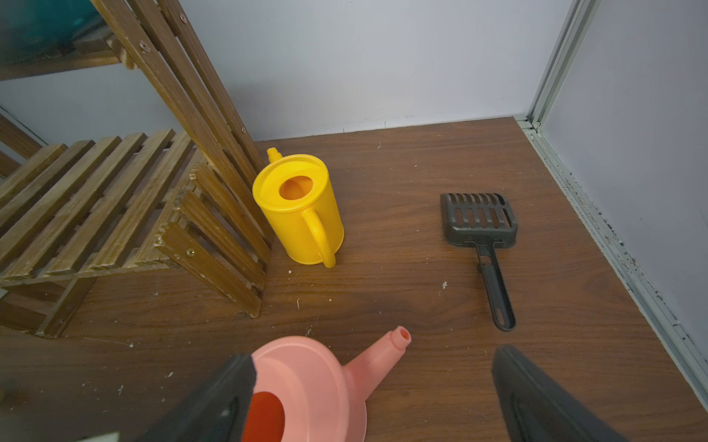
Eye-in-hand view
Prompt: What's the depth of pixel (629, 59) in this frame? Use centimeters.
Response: That's 36.7 centimeters.

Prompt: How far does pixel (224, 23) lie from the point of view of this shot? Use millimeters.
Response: Maybe 426 millimeters.

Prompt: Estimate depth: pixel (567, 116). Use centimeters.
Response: It's about 49.4 centimeters away.

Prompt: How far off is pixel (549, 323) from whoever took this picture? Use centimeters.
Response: Somewhere near 29.2 centimeters.

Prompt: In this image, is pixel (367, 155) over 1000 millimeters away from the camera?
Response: no

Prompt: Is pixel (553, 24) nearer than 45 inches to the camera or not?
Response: yes

